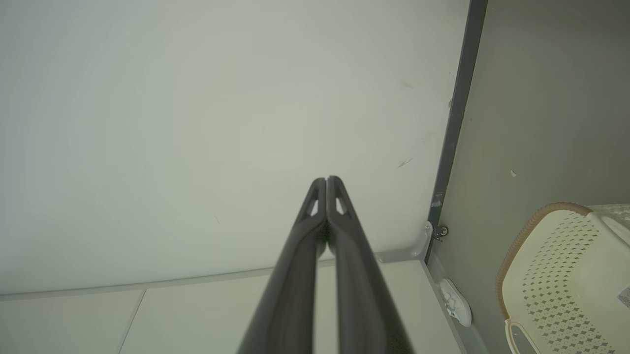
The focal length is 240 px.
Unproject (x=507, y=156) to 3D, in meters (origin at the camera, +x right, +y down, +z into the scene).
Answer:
(0.467, -0.045, 0.572)

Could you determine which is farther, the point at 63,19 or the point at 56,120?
the point at 56,120

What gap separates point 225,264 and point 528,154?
3.416 feet

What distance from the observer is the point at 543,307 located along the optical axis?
42.5 cm

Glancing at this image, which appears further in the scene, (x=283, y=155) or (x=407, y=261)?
(x=407, y=261)

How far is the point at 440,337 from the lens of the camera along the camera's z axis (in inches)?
30.47

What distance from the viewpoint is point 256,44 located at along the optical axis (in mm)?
559

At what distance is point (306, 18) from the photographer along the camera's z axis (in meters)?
0.541

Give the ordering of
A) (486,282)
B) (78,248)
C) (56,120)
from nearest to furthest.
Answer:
(56,120) < (486,282) < (78,248)

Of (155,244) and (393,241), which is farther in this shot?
(393,241)

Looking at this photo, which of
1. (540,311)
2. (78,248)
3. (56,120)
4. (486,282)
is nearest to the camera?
(540,311)

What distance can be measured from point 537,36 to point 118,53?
34.81 inches

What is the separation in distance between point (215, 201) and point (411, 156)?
65.9cm

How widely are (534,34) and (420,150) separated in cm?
38.8

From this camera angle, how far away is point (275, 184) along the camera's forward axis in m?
0.795

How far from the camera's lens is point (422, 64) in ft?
2.044

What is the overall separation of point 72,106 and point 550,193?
1.112 m

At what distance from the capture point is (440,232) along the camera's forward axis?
2.975 ft

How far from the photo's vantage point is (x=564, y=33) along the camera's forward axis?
15.61 inches

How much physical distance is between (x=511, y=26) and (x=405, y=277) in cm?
85.6

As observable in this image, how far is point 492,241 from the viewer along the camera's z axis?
2.178 ft

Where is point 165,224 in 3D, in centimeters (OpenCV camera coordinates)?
(-52.0, 17.6, 84.2)

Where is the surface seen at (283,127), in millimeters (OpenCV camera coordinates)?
(-87, -134, 686)
